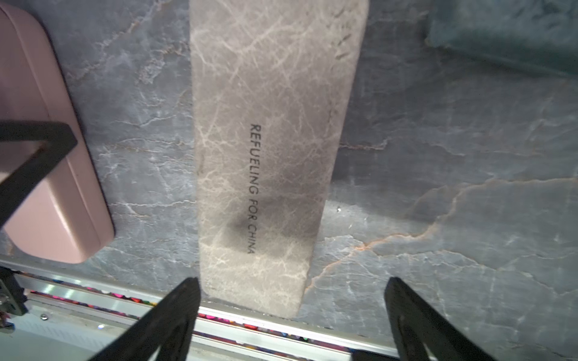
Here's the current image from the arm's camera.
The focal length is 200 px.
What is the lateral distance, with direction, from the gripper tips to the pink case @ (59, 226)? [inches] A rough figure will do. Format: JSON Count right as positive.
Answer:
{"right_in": -6}
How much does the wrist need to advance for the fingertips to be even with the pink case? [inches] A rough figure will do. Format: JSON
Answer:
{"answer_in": 2}
